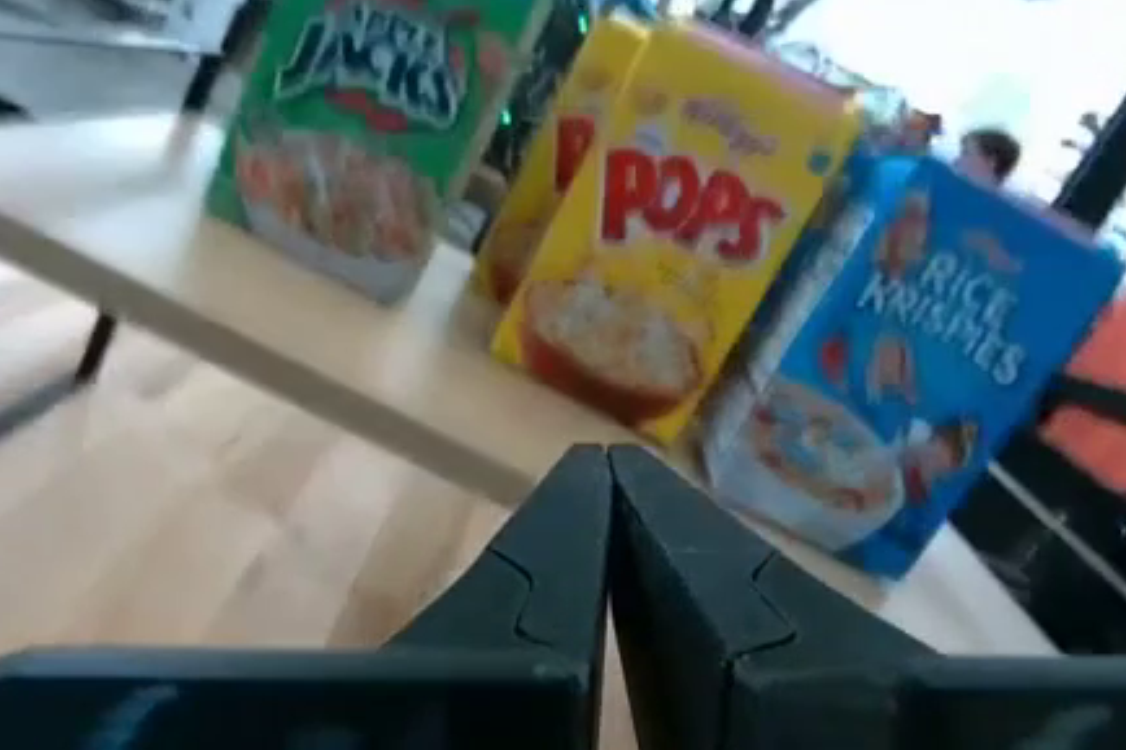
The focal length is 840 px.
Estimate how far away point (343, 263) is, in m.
0.287
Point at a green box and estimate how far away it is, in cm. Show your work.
Pixel: (382, 86)
Edge pixels: (268, 18), (492, 127)
Apparent size = sqrt((492 - 268)^2 + (127 - 18)^2) = 249 px
Actual size: about 8.1 cm
Depth = focal length * actual size / apparent size = 840 * 8.1 / 249 = 27.3 cm
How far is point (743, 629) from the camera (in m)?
0.062
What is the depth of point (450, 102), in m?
0.269
